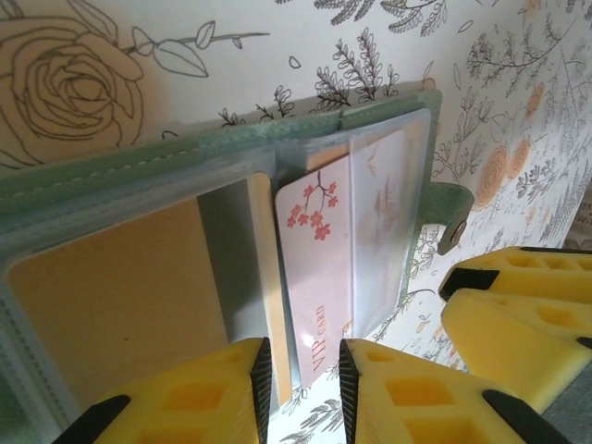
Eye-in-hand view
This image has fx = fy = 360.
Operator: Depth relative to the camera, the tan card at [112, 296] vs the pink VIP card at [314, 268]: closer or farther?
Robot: closer
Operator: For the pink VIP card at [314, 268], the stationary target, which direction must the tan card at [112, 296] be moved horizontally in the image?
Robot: right
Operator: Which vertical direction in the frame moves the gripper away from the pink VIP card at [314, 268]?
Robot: down
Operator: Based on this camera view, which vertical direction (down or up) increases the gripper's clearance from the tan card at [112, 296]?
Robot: down
